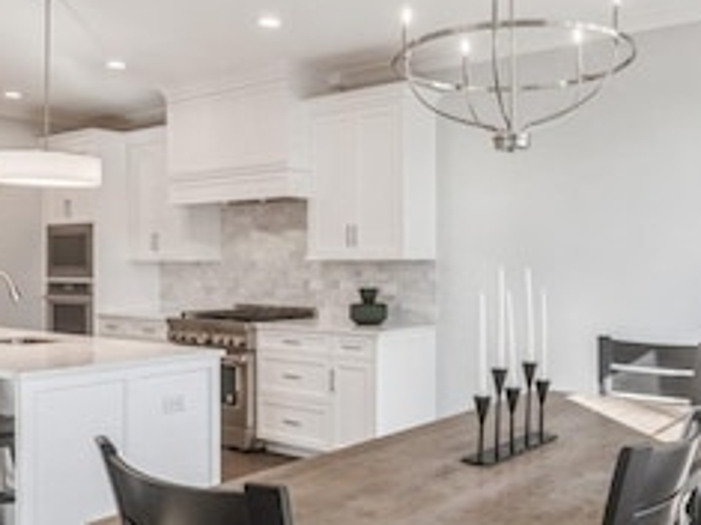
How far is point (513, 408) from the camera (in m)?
2.312
